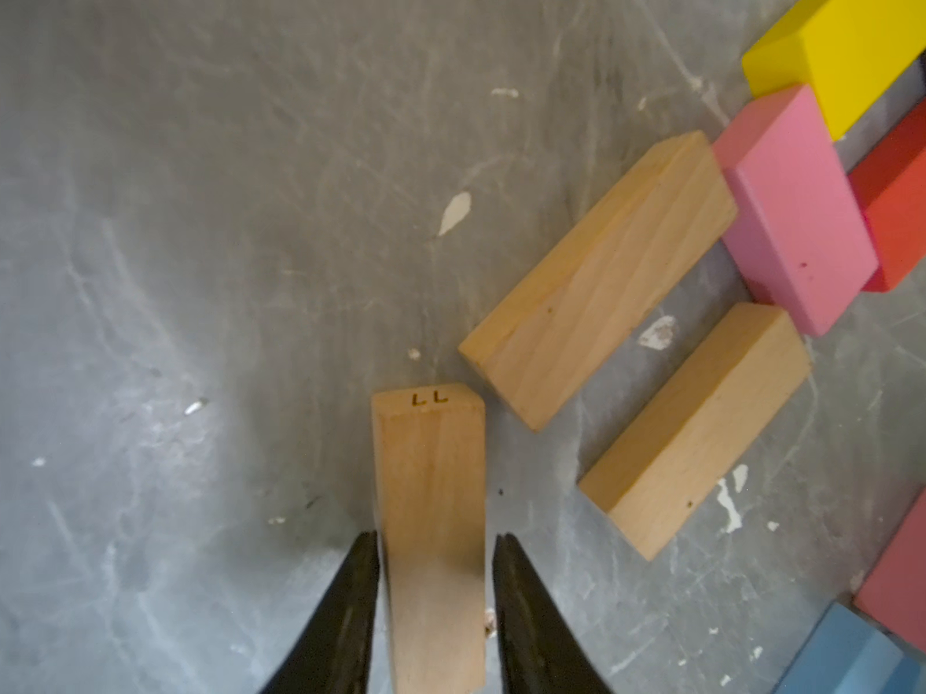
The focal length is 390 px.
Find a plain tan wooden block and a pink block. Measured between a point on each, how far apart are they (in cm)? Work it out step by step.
Plain tan wooden block: pixel (741, 374), depth: about 11.0 cm
Pink block: pixel (795, 239), depth: about 10.5 cm
Offset in the image plane: about 3.6 cm
Depth offset = 11.0 - 10.5 = 0.5 cm
Total distance = sqrt(offset in the image plane^2 + depth offset^2) = sqrt(3.6^2 + 0.5^2) = 3.6 cm
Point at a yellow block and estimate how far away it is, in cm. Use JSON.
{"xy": [841, 47], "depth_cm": 9.8}
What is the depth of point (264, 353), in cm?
8.7
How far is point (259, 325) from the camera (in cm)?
8.5
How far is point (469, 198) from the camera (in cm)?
9.3
